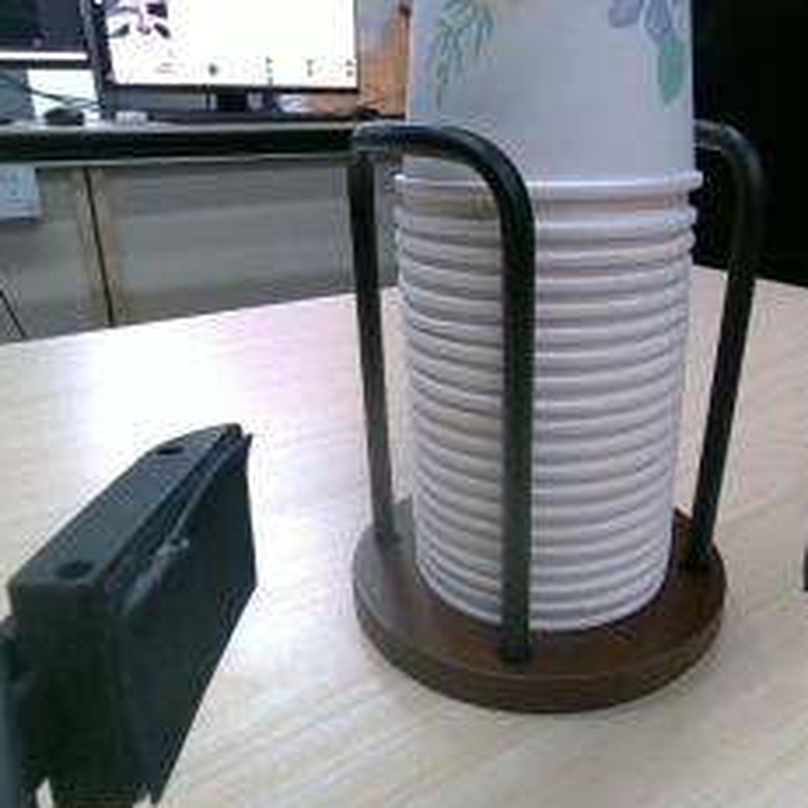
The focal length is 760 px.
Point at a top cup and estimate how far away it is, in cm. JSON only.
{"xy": [550, 75], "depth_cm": 14.7}
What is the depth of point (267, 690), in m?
0.188
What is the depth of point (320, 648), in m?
0.203
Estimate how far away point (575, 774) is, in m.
0.165
